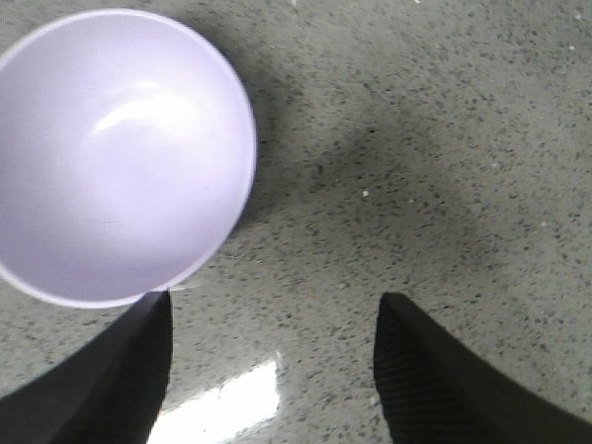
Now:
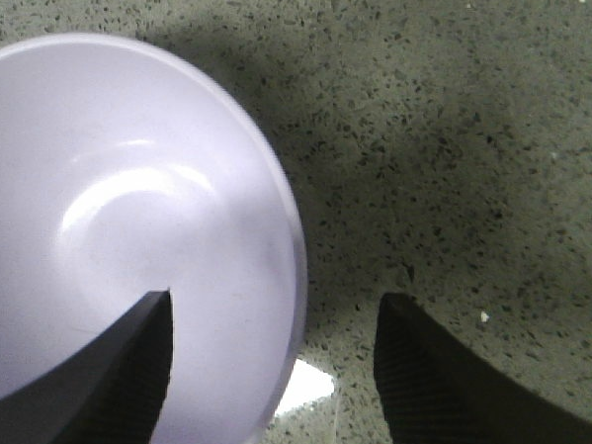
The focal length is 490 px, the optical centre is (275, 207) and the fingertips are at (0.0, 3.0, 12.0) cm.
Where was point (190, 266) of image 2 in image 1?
[175, 164]
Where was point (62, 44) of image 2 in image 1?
[111, 15]
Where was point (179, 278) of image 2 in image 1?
[166, 172]
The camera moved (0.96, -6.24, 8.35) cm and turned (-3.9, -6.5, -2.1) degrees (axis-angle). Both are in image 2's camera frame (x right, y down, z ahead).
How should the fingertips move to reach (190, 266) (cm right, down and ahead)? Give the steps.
In image 1: (175, 164)
Lens distortion: small
Corrected for the turn = (175, 164) rotated by (3.9, 6.5, 2.1) degrees = (233, 128)
Disparity in y = 128 − 266 = -138 px
Pixels from centre = 128 − 207 = -79 px
Depth = (focal length × move down − pixels from centre × move ahead) ÷ disparity = (490 × (-6.24) − (-79) × 8.35) ÷ (-138) = (-3057.6 − (-659.65)) ÷ (-138) = -2397.95 ÷ (-138) = 17.4 cm
Right of the camera = (x − centre x) × depth ÷ focal length = (190 − 275) × 17.4 ÷ 490 = -3.0 cm
Down from the camera = (y − centre y) × depth ÷ focal length = (266 − 207) × 17.4 ÷ 490 = 2.1 cm
Offset = (right, down, depth) − fingertips = (-3.0, 2.1, 17.4) − (0.0, 3.0, 12.0) = (-3.0, -0.9, 5.4) cm
Would the fingertips close on that exact spot? no
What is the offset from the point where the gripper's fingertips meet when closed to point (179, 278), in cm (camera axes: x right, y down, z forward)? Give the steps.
In image 1: (166, 172)
Lens distortion: small
Corrected for the turn = (166, 172) rotated by (3.9, 6.5, 2.1) degrees = (225, 136)
Disparity in y = 136 − 278 = -142 px
Pixels from centre = 136 − 207 = -71 px
Depth = (focal length × move down − pixels from centre × move ahead) ÷ disparity = (490 × (-6.24) − (-71) × 8.35) ÷ (-142) = (-3057.6 − (-592.85)) ÷ (-142) = -2464.75 ÷ (-142) = 17.4 cm
Right of the camera = (x − centre x) × depth ÷ focal length = (179 − 275) × 17.4 ÷ 490 = -3.4 cm
Down from the camera = (y − centre y) × depth ÷ focal length = (278 − 207) × 17.4 ÷ 490 = 2.5 cm
Offset = (right, down, depth) − fingertips = (-3.4, 2.5, 17.4) − (0.0, 3.0, 12.0) = (-3.4, -0.5, 5.4) cm
Would the fingertips close on that exact spot? no
